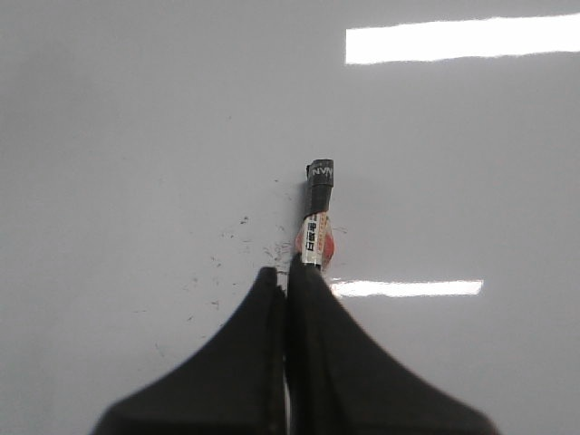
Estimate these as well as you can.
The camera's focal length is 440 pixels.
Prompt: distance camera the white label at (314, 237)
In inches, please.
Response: It's 12.1 in away.

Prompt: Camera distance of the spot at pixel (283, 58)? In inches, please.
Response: About 15.2 in.

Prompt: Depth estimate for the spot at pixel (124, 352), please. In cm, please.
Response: Looks like 33.0 cm.

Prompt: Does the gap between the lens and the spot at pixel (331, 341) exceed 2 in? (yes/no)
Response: Yes

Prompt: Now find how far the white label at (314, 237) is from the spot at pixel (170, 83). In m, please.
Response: Approximately 0.189 m.

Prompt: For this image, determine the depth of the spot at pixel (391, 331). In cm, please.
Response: 33.1 cm from the camera.

